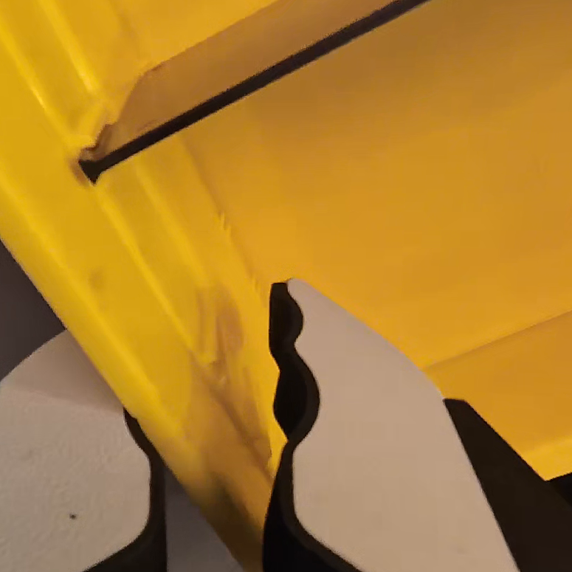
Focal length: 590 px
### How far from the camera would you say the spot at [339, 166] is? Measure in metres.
0.180 metres.

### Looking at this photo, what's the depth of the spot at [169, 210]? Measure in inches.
Approximately 5.2 inches.

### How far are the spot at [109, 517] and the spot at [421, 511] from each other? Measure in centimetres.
Roughly 3.9 centimetres in a straight line.

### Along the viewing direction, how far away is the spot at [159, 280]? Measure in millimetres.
Looks like 111 millimetres.

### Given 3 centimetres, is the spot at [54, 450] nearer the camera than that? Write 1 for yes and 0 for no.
0

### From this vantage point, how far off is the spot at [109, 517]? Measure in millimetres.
69 millimetres from the camera.

